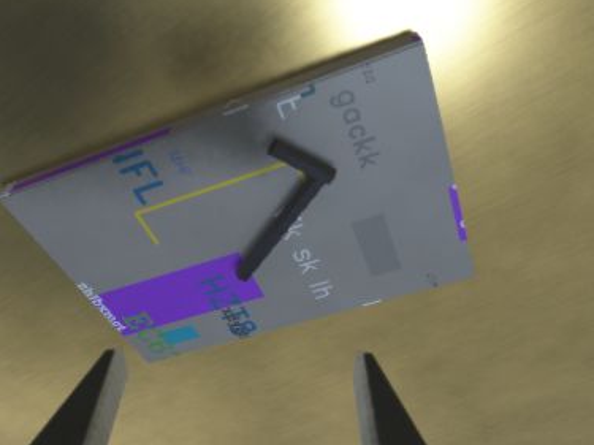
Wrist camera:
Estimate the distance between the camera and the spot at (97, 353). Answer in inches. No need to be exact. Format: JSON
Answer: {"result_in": 11}
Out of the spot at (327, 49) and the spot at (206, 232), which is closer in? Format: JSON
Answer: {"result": "spot at (327, 49)"}
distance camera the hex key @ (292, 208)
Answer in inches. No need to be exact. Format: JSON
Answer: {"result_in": 8}
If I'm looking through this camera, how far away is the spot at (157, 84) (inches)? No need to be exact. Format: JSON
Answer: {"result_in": 7}
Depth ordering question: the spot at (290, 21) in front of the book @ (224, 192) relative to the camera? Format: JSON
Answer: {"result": true}
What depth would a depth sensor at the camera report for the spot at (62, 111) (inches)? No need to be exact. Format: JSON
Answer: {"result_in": 7}
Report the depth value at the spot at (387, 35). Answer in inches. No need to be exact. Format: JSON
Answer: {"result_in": 7}
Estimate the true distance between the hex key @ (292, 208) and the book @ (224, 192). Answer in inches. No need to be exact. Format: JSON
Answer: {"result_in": 1}
